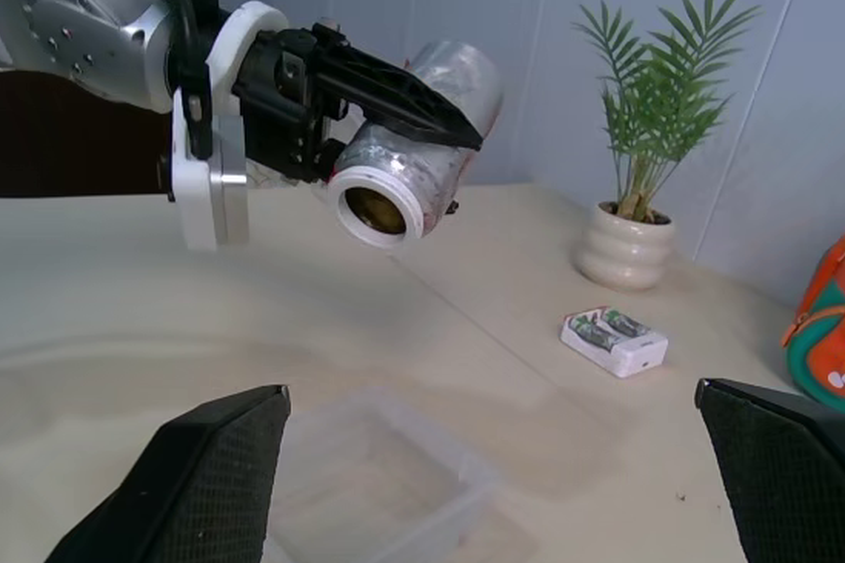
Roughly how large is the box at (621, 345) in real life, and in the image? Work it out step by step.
Real span ≈ 8.8 cm
Edge pixels: (567, 316), (658, 365)
Span in the image = √((658 − 567)² + (365 − 316)²) = 103 px
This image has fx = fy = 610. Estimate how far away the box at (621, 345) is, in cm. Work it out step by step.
Distance = focal length × real span / span in the image = 610 × 8.8 / 103 = 52.1 cm
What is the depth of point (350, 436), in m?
0.373
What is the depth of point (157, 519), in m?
0.062
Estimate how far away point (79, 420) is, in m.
0.362
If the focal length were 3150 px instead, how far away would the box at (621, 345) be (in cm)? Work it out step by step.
Distance = focal length × real span / span in the image = 3150 × 8.8 / 103 = 269.1 cm
